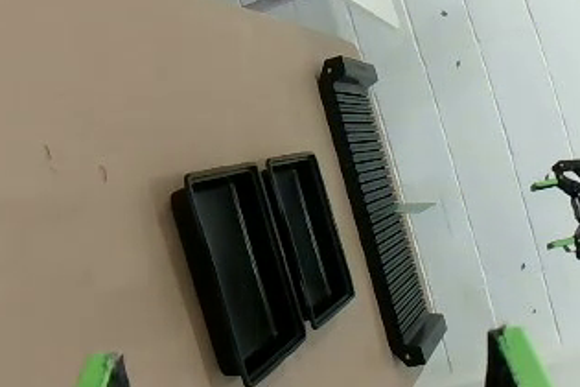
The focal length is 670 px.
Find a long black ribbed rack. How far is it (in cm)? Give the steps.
Location: (413, 328)
Edge pixels: (341, 58), (425, 364)
Span in the image = sqrt((425 - 341)^2 + (364 - 58)^2) = 317 px
Physical span: about 48.0 cm
Distance from the camera = focal length * physical span / span in the image = 670 * 48.0 / 317 = 101.5 cm
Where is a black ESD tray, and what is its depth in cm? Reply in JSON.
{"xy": [221, 209], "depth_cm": 63.6}
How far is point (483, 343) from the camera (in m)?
2.074
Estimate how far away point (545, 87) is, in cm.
196.7
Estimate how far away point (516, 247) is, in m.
2.023
